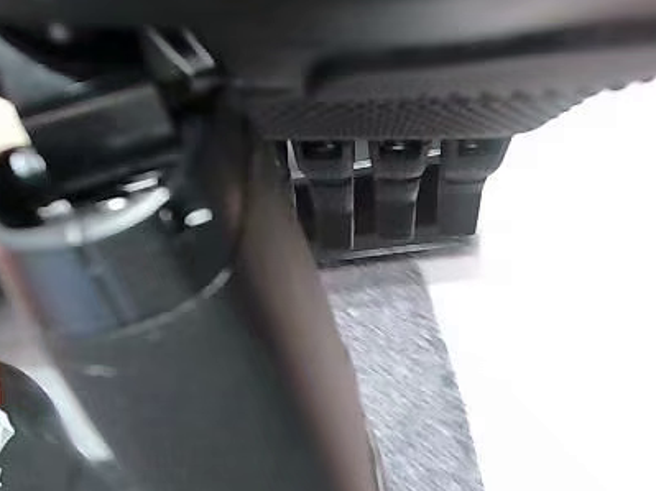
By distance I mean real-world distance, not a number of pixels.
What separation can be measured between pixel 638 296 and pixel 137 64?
67.4cm

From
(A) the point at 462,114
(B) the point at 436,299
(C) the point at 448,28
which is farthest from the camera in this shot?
(B) the point at 436,299

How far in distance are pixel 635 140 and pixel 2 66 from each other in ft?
2.705

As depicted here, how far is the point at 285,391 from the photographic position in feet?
0.211

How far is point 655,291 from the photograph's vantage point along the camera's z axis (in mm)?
585

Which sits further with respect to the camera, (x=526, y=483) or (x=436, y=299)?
(x=436, y=299)

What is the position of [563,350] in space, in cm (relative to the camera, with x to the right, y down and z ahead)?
(28.4, 12.7, 57.6)

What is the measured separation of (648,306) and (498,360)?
19.2 centimetres

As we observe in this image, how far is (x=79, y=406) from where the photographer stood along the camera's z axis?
0.062 m

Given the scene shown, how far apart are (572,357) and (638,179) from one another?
28.5 cm

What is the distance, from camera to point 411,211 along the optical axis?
0.148 metres

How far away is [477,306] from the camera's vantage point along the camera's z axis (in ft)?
2.077

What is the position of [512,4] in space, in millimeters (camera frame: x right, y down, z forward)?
(18, -23, 49)

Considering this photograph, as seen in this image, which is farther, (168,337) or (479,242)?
(479,242)

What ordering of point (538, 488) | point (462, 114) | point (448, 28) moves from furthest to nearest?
point (538, 488) → point (462, 114) → point (448, 28)

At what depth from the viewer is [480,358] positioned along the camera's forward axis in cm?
59.5

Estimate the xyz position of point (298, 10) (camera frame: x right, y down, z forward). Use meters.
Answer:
(-0.003, -0.023, 0.049)

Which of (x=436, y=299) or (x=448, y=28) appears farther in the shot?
(x=436, y=299)

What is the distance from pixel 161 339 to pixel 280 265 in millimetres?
17

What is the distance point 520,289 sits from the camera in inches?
24.81

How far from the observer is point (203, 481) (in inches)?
2.65

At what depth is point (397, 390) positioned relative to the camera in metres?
0.599

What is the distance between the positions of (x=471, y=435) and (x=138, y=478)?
21.76 inches
